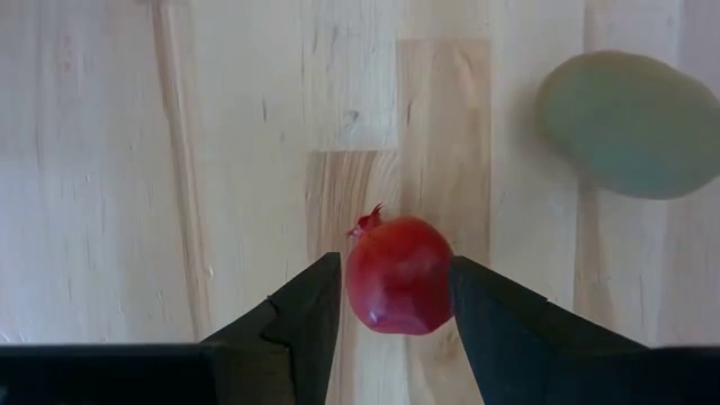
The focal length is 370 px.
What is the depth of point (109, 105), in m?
0.153
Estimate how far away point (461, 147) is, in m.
0.166
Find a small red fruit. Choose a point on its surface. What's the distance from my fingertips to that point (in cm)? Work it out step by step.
Where the fingertips would meet: at (397, 269), depth: about 11.0 cm
Small red fruit: at (401, 254), depth: about 13.3 cm
Forward = object depth - fingertip depth = 13.3 - 11.0 = 2.3 cm
Right of the fingertips: about 0.4 cm
Down from the fingertips: about -0.1 cm
Total distance = sqrt(forward^2 + right^2 + down^2) = sqrt(2.3^2 + 0.4^2 + (-0.1)^2) = 2.3 cm
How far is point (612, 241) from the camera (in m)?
0.177
